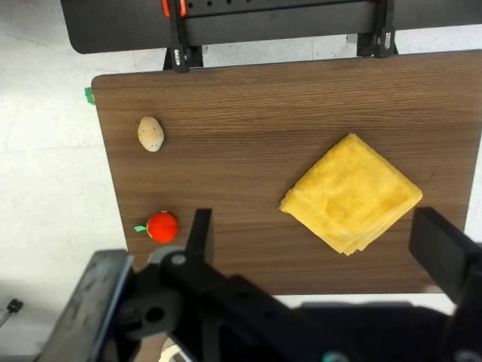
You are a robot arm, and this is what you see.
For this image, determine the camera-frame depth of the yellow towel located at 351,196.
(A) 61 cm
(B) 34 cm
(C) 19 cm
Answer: A
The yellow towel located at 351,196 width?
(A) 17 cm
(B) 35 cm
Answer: A
